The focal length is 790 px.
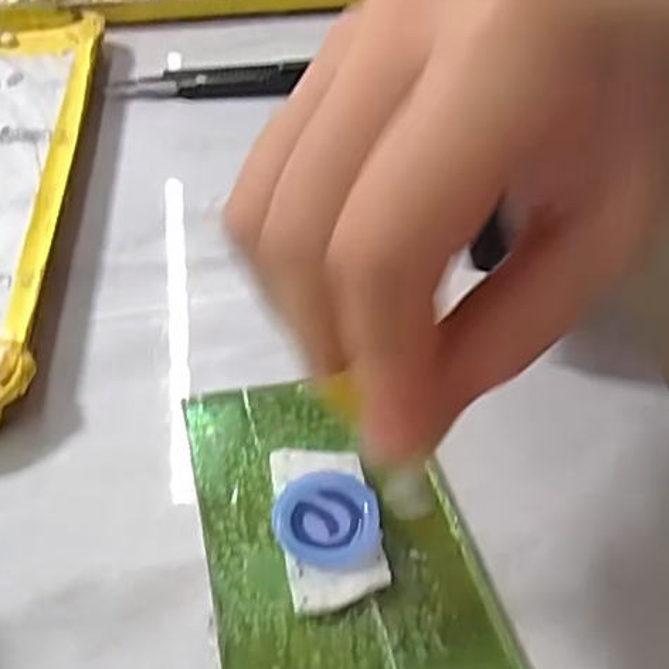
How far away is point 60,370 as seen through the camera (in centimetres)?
24.5

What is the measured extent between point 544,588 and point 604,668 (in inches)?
0.93

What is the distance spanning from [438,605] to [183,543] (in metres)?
0.068

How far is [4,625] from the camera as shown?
18.8cm

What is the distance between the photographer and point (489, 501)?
21.4 cm

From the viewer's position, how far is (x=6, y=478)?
21.9 centimetres

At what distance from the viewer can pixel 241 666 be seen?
18.1cm

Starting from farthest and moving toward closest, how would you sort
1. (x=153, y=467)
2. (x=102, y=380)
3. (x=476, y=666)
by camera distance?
1. (x=102, y=380)
2. (x=153, y=467)
3. (x=476, y=666)

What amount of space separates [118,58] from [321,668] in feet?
0.989

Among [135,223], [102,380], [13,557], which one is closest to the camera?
[13,557]

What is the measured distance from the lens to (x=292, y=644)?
18.4 centimetres

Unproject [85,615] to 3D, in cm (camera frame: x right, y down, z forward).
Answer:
(-6.1, 7.0, 19.0)

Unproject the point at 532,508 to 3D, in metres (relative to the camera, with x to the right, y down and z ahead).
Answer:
(0.054, 0.048, 0.214)

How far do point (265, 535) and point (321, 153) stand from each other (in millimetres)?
106

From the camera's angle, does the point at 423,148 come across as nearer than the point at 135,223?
Yes

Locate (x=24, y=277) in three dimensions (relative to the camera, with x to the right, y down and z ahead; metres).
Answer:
(-0.105, -0.018, 0.272)

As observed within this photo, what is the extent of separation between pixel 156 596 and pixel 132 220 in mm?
153

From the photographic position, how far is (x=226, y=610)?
0.191 metres

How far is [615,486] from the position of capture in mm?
220

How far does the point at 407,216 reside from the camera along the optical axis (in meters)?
0.124

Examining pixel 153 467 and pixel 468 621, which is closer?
pixel 468 621

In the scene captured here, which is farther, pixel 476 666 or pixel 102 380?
pixel 102 380

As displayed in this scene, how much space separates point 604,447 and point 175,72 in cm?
24.6
